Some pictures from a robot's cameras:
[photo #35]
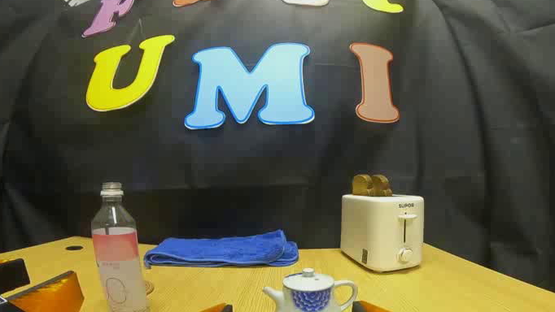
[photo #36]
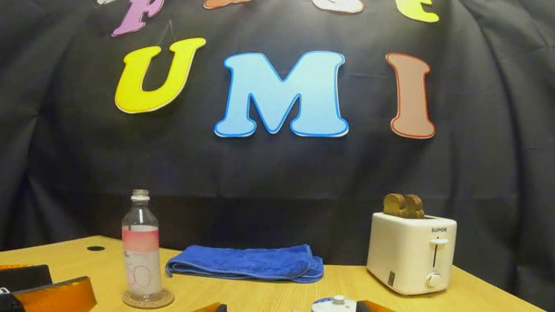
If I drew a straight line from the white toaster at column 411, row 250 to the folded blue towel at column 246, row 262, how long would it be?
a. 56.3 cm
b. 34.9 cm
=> b
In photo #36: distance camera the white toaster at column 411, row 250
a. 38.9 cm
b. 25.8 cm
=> a
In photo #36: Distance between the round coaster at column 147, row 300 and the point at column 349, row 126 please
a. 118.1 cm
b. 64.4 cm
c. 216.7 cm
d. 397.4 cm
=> b
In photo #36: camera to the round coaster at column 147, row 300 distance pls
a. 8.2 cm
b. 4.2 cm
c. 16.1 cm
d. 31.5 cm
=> d
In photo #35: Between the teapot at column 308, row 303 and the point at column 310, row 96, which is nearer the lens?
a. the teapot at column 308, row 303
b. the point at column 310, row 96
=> a
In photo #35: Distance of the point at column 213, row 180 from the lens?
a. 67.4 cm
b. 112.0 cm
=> a
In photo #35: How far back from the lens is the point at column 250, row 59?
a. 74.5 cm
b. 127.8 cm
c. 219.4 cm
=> a
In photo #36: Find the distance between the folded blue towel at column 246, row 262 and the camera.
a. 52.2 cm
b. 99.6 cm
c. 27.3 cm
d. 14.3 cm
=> a
